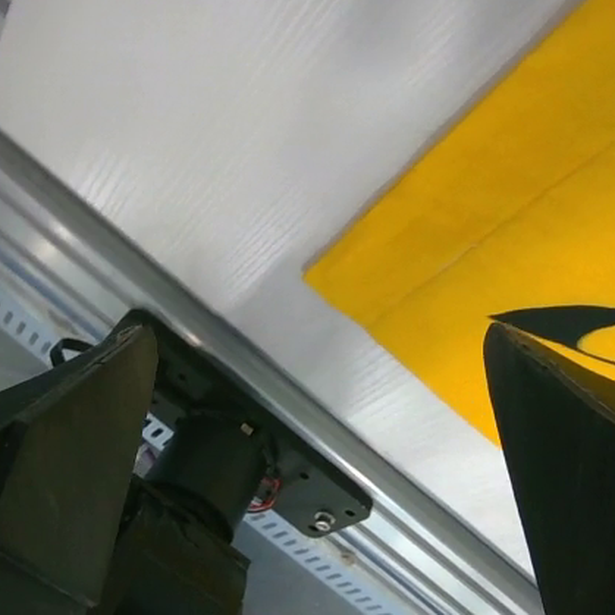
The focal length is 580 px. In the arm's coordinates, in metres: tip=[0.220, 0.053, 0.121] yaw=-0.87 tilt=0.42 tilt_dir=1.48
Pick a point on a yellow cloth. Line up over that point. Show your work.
Yellow cloth: at (608, 181)
Going straight down, the gripper lands at: (399, 173)
Offset right in the picture ≈ 0.077 m
Offset up in the picture ≈ 0.009 m
Picture right, in the arm's axes = (cos(yaw), sin(yaw)) = (cos(-0.87), sin(-0.87)) = (0.645, -0.764)
Picture up, in the arm's axes = (-sin(yaw), cos(yaw)) = (0.764, 0.645)
Move = offset right * picture right + offset up * picture up = 0.077 * (0.645, -0.764) + 0.009 * (0.764, 0.645) = (0.057, -0.053) m
Goal = tip + move = (0.220, 0.053) + (0.057, -0.053) = (0.277, 0.000) m
Length of the move = sqrt(0.057^2 + (-0.053)^2) = 0.078 m
Lined up to begin with (within 0.02 m)? 0.078 >= 0.02, so no
